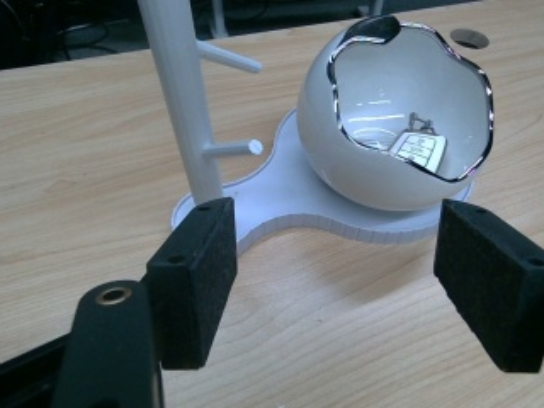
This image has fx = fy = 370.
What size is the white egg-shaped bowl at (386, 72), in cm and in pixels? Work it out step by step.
Physical span ≈ 12.2 cm
Edge pixels: (320, 55), (470, 182)
Span in pixels = √((470 - 320)² + (182 - 55)²) = 197 px
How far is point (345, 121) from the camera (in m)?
0.291
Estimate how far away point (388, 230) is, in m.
0.263
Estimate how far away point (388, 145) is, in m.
0.284
